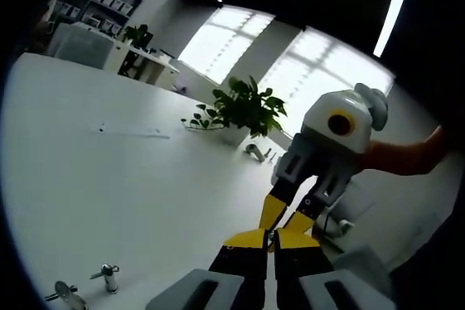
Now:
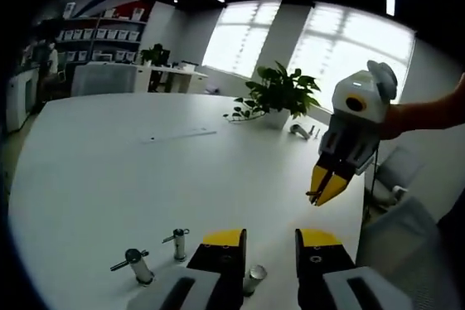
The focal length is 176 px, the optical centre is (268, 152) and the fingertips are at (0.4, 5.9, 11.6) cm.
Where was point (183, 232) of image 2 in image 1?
[112, 270]
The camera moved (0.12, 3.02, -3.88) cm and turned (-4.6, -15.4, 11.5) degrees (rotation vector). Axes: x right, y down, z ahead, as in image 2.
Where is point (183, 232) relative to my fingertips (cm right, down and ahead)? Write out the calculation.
In image 1: (112, 270)
Lens distortion: too large to triangulate
Depth ≈ 16.9 cm
Right of the camera ≈ -9.8 cm
Down from the camera ≈ 9.2 cm
From the fingertips = (right, down, depth) - fingertips = (-9.8, 9.2, 16.9) - (0.4, 5.9, 11.6) = (-10.2, 3.3, 5.3) cm
Between the fingers? no
